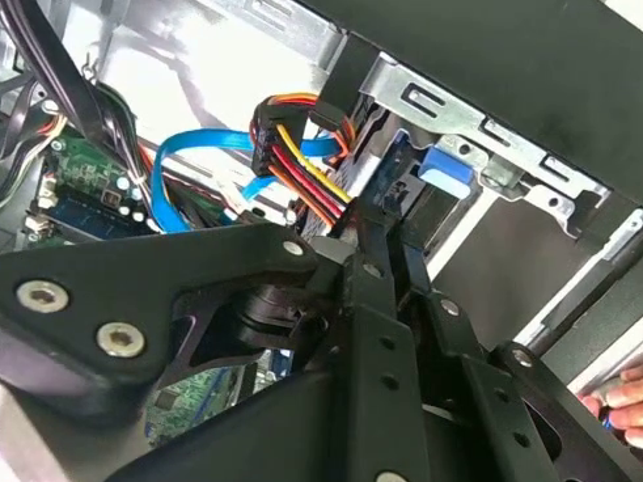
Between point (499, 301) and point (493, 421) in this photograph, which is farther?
point (499, 301)

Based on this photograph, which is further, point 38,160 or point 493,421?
point 38,160

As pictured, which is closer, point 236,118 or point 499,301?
point 499,301

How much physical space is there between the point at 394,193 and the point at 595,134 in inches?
2.52

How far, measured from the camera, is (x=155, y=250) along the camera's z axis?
93mm

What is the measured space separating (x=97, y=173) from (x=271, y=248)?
0.259 m

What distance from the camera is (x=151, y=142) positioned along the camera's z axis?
0.338 meters

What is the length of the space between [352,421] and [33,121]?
0.902ft

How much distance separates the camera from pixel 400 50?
0.443ft

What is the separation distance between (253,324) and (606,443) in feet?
0.250

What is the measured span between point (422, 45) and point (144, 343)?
0.102 meters

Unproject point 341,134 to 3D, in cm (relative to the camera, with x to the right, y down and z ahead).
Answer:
(0.9, -4.5, 22.3)

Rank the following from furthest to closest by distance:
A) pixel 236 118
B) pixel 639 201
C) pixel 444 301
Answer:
pixel 236 118, pixel 639 201, pixel 444 301

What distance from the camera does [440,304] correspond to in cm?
12.8

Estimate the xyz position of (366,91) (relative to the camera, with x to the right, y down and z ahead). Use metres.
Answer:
(0.013, -0.042, 0.146)

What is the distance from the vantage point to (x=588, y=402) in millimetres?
411

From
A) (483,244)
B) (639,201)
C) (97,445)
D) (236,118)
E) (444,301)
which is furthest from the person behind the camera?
(236,118)

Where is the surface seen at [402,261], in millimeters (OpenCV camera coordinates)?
(23, 6, 145)

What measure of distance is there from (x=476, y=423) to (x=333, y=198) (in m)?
0.093

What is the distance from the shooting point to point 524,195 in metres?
0.168

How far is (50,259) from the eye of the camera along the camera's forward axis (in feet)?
0.262

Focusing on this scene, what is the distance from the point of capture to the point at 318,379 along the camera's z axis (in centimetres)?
8.7

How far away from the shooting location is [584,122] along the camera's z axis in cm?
14.0
